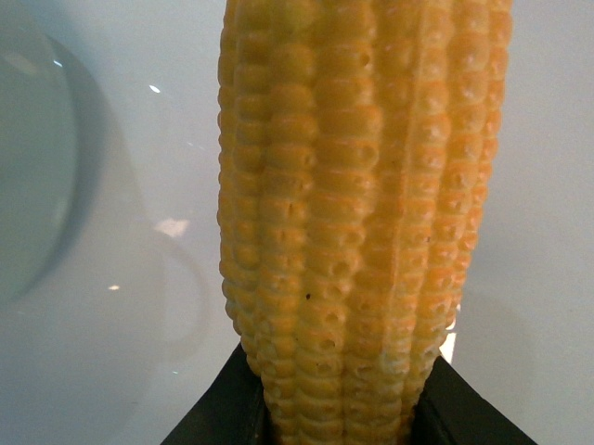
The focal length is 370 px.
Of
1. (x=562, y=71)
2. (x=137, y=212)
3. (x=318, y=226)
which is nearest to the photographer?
(x=318, y=226)

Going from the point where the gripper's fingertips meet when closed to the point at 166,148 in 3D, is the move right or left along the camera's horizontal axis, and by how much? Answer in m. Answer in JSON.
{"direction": "left", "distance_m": 0.089}

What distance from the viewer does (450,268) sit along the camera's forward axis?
0.06 meters

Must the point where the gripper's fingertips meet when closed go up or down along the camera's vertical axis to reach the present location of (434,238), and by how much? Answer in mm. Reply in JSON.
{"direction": "up", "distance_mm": 21}

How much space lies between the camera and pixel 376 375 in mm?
63

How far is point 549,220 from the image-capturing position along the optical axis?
0.604 feet

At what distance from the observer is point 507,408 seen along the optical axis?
0.19 meters

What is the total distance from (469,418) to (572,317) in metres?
0.16

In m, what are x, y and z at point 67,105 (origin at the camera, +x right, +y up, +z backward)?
(-0.129, 0.069, -0.206)

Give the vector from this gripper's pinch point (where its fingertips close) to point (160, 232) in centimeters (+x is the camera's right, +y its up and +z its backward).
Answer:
(-9.3, 1.9, -12.9)

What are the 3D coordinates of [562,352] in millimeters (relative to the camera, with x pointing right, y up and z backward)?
(134, -63, -184)

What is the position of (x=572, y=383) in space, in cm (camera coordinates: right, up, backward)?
(13.8, -7.9, -18.4)

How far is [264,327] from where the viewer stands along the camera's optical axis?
64 mm

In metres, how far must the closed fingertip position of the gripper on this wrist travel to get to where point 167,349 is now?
0.17

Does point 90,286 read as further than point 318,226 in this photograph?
Yes

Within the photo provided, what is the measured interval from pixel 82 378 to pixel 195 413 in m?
0.23

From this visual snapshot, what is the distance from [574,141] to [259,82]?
0.19 metres

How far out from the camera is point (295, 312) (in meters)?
0.06

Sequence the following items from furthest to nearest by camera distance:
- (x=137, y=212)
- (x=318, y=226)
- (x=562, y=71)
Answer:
(x=137, y=212) → (x=562, y=71) → (x=318, y=226)

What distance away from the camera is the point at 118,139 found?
0.23 m

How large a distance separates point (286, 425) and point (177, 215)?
7.06 inches

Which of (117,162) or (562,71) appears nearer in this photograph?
(562,71)

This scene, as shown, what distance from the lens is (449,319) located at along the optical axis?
67 millimetres

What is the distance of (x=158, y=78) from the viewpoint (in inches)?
8.99

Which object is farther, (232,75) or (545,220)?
(545,220)

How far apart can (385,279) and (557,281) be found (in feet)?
0.56

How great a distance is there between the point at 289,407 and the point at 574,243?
18.2 cm
